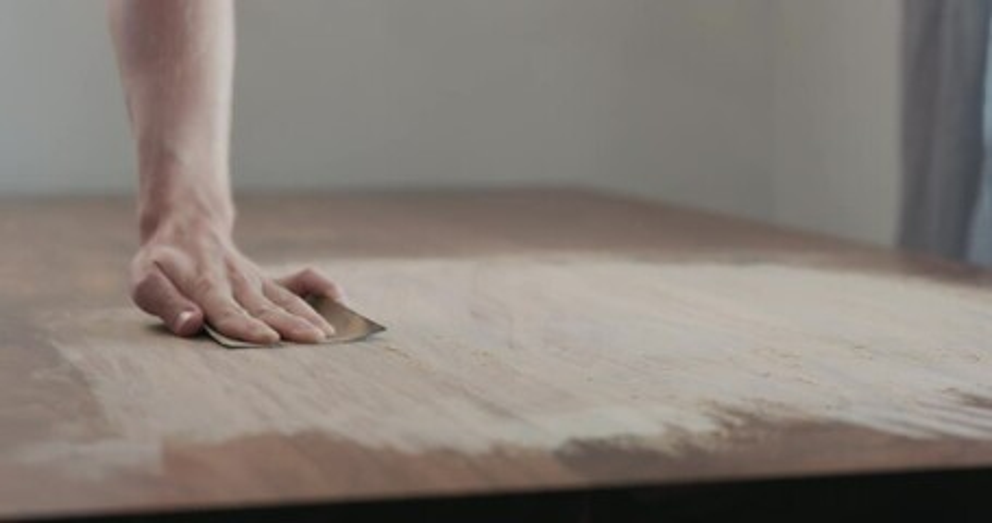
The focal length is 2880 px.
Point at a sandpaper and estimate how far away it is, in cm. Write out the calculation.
Pixel: (330, 314)
Endpoints: (210, 336), (382, 325)
Apparent span = √((382 − 210)² + (336 − 325)²) = 172 px
True span ≈ 11.5 cm
Distance = focal length × true span ÷ apparent span = 2880 × 11.5 ÷ 172 = 192.6 cm
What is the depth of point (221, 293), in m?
1.90
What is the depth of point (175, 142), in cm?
204.0
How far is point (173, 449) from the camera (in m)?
1.55
